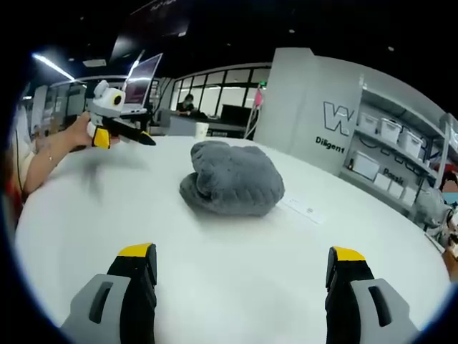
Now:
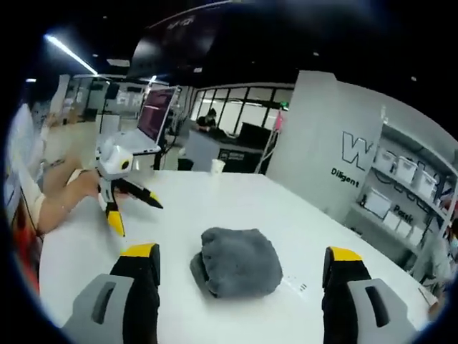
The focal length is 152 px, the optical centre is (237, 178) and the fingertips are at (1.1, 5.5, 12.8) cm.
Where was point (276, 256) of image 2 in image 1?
[275, 168]
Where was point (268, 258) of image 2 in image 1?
[267, 164]
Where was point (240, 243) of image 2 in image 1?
[235, 151]
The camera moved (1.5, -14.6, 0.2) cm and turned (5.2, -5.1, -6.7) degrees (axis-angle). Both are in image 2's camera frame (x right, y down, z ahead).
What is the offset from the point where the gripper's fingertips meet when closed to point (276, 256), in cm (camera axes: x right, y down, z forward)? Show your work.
Same point in image 1: (275, 168)
Lens distortion: too large to triangulate
Estimated depth ≈ 26.9 cm
Right of the camera ≈ 7.9 cm
Down from the camera ≈ 15.6 cm
Offset = (right, down, depth) − fingertips = (7.9, 15.6, 26.9) − (1.1, 5.5, 12.8) = (6.8, 10.1, 14.1) cm
Between the fingers? no
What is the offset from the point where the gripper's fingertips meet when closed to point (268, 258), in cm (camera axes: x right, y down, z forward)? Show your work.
Same point in image 1: (267, 164)
Lens distortion: too large to triangulate
Estimated depth ≈ 24.8 cm
Right of the camera ≈ 5.8 cm
Down from the camera ≈ 14.7 cm
Offset = (right, down, depth) − fingertips = (5.8, 14.7, 24.8) − (1.1, 5.5, 12.8) = (4.7, 9.2, 12.0) cm
Between the fingers? no
